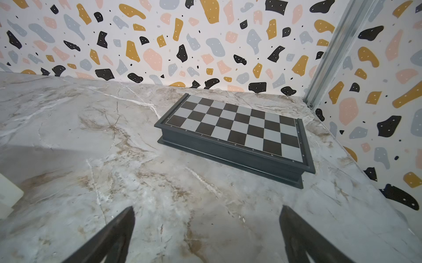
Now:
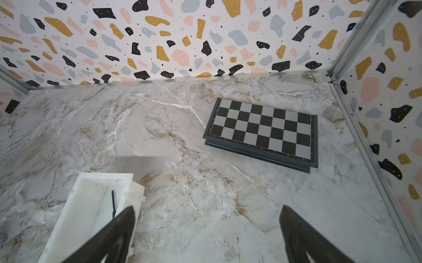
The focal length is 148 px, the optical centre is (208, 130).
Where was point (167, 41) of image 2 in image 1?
[140, 37]
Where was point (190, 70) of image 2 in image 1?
[162, 76]
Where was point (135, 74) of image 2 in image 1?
[96, 71]
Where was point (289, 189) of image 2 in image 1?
[276, 210]
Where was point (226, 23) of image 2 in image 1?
[205, 28]
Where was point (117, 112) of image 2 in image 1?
[49, 98]
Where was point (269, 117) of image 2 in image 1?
[245, 115]
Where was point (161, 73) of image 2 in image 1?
[129, 76]
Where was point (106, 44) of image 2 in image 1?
[68, 27]
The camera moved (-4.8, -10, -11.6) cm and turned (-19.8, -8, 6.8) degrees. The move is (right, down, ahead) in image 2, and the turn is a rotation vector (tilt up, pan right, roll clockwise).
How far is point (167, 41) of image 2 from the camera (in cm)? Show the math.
In image 1: (140, 37)
Lens distortion: small, but non-square pixels can throw off triangulation
Depth by eye ≈ 45.2 cm
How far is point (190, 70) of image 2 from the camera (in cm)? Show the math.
In image 1: (162, 76)
Lens distortion: small
Corrected for the turn = (162, 76) rotated by (19.8, 8, -6.8) degrees = (167, 17)
Disparity in y = 17 - 70 = -53 px
Pixels from centre = 17 - 130 = -113 px
Depth = (focal length * move down - pixels from centre * move ahead) / disparity = (148 * (-10) - (-113) * (-11.6)) / (-53) = (-1480 - 1310.8) / (-53) = -2790.8 / (-53) = 52.7 cm
